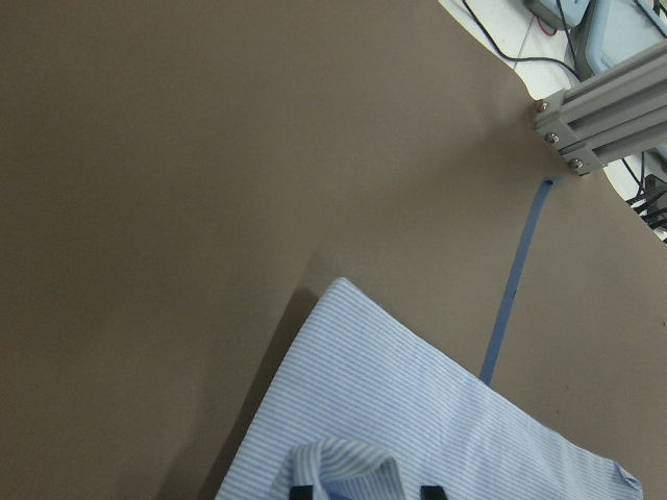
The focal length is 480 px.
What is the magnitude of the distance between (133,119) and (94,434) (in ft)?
0.47

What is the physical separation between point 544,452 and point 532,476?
20mm

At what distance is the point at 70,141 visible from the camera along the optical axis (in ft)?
0.70

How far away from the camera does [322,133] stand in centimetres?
28.6

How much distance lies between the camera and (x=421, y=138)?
0.33m

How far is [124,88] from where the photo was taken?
23.2cm

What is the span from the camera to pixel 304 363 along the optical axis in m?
0.25

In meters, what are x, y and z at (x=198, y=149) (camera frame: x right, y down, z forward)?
(-0.068, -0.052, 0.245)

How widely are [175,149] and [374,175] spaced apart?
0.12 meters

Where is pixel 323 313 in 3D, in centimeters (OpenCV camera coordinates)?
(-0.6, 3.2, 25.8)

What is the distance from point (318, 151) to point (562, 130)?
0.688 ft

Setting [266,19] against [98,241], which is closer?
[98,241]

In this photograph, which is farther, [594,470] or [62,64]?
[594,470]

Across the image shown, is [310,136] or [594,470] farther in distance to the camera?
[594,470]

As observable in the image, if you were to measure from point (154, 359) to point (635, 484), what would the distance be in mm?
361

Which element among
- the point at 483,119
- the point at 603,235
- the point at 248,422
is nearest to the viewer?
the point at 248,422

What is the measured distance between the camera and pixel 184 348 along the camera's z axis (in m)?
0.22

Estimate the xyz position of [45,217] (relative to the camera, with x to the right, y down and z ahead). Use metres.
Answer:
(-0.122, -0.015, 0.204)

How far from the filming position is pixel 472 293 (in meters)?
0.32

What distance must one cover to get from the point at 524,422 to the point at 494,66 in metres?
0.27

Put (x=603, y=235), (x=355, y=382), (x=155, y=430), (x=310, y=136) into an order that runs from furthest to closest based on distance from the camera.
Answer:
(x=603, y=235)
(x=310, y=136)
(x=355, y=382)
(x=155, y=430)

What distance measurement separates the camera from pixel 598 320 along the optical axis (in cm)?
38.7

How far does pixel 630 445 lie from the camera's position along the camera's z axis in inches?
14.78
